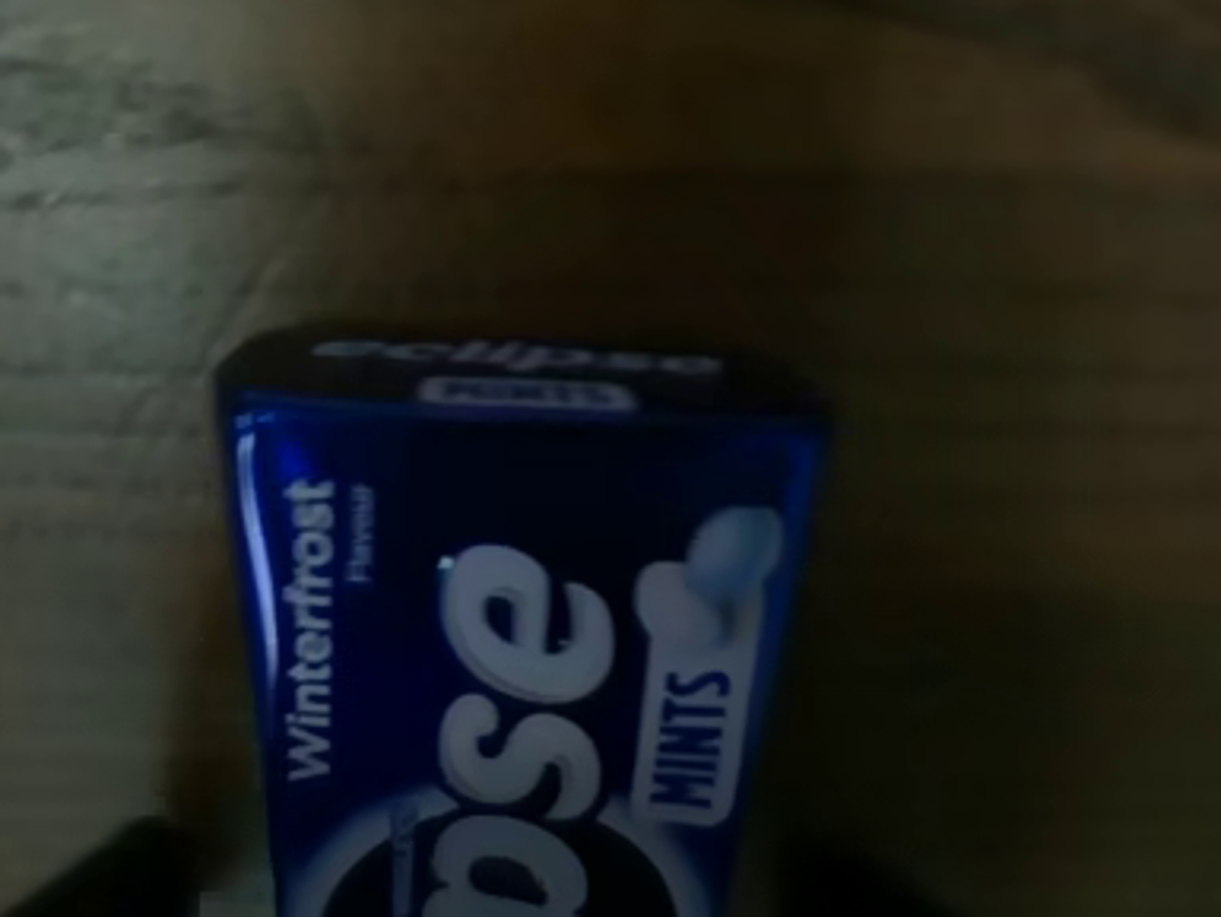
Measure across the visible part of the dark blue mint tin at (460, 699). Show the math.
Physical size ≈ 3.5 cm
Endpoints: (258, 699), (765, 699)
Apparent size = 765 - 258 = 507 px
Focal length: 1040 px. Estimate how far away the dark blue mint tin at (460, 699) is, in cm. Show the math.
Depth = focal length · physical size / apparent size = 1040 · 3.5 / 507 = 7.2 cm
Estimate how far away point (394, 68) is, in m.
0.077
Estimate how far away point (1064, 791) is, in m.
0.098
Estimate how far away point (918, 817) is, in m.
0.099
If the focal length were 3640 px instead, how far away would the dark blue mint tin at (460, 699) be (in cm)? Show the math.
Depth = focal length · physical size / apparent size = 3640 · 3.5 / 507 = 25.1 cm
